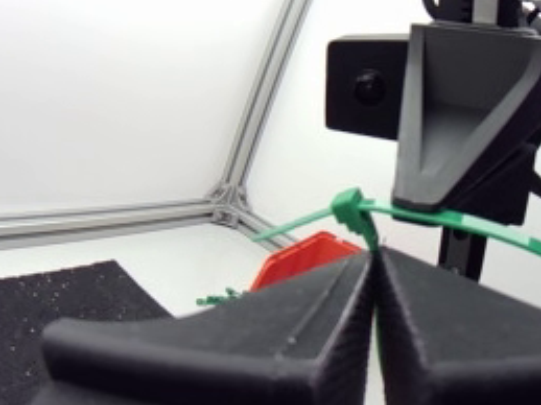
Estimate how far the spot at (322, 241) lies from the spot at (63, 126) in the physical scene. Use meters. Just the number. 0.459
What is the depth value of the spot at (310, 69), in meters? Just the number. 0.926
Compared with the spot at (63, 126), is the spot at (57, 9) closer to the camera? yep
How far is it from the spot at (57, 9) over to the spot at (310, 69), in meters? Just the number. 0.522
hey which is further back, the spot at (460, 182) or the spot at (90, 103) spot at (90, 103)
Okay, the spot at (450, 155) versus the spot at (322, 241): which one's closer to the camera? spot at (450, 155)
